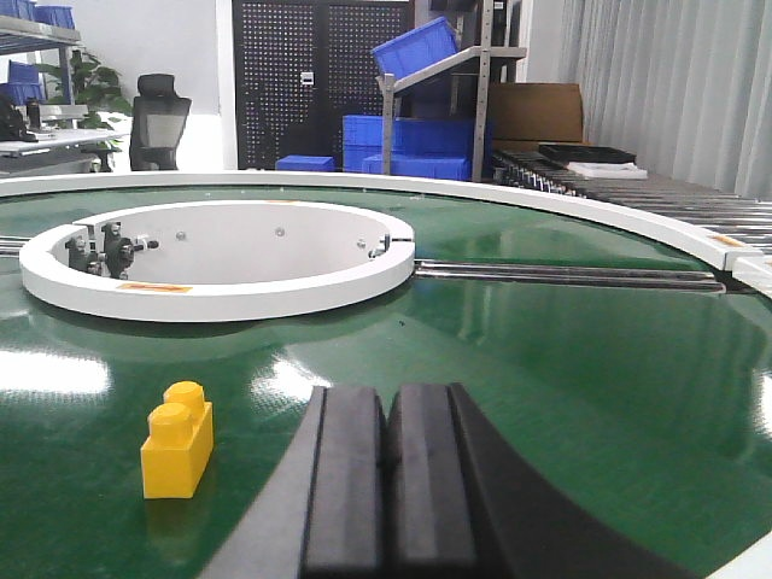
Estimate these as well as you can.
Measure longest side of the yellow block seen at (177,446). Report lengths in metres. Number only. 0.08
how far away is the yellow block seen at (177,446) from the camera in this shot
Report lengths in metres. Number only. 0.39
